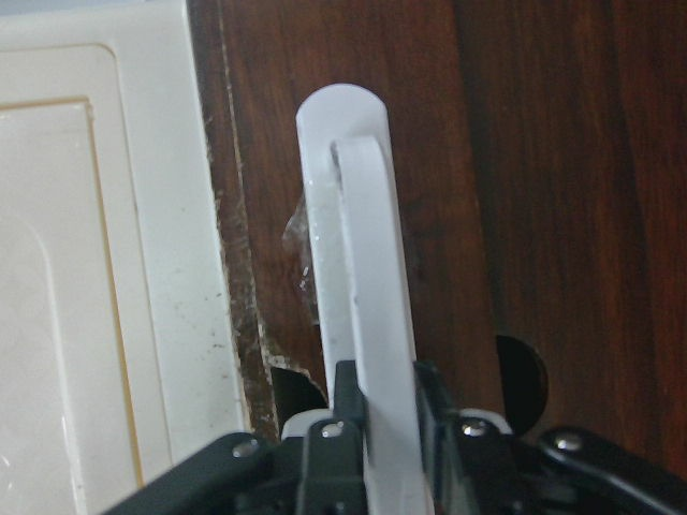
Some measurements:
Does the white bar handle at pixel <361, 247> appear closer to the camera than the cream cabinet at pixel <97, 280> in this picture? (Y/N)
Y
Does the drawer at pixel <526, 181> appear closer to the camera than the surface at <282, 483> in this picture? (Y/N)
N
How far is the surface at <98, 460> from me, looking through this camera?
About 18.1 centimetres.
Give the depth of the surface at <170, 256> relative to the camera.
Maybe 18.1 centimetres.
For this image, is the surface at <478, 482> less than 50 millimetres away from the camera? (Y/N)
N
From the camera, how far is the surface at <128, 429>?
The surface at <128, 429> sits about 18.1 centimetres away.
